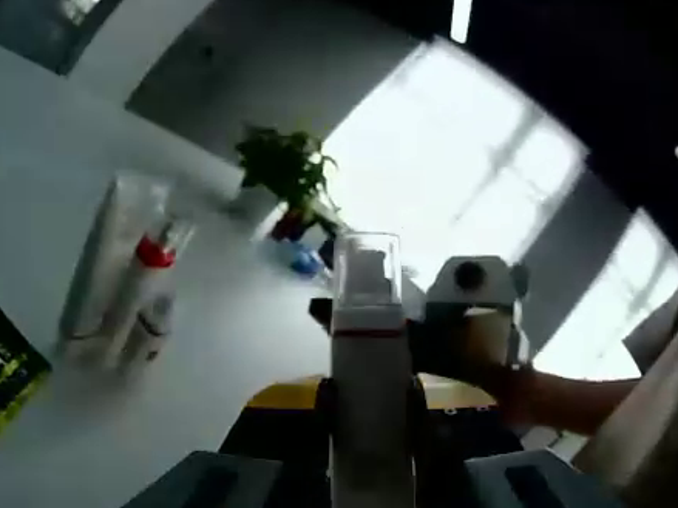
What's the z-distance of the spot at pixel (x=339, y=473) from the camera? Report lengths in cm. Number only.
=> 9.3
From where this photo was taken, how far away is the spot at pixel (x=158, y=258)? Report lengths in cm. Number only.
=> 24.4
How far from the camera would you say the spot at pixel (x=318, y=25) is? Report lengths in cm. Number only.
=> 249.2
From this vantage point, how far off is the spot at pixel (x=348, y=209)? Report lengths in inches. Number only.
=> 96.5
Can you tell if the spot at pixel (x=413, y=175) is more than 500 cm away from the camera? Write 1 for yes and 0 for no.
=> 0
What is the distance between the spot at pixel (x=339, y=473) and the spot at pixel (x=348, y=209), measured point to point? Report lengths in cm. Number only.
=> 239.3
